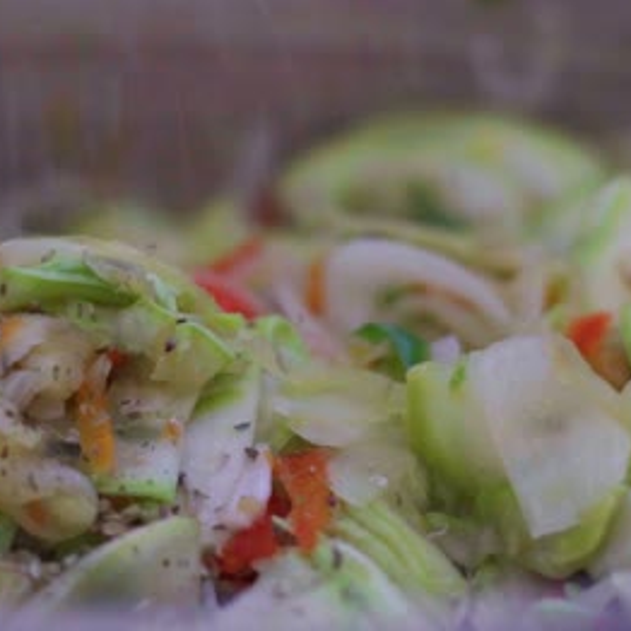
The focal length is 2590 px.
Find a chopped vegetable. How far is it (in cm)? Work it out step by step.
Pixel: (307, 494)
Edges: (304, 451), (311, 547)
Span in pixels = √((311 − 304)² + (547 − 451)²) = 96 px
True span ≈ 1.6 cm
Depth = focal length × true span ÷ span in pixels = 2590 × 1.6 ÷ 96 = 43.2 cm
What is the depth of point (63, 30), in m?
0.606
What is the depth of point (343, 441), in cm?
44.7
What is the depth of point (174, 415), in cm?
44.2
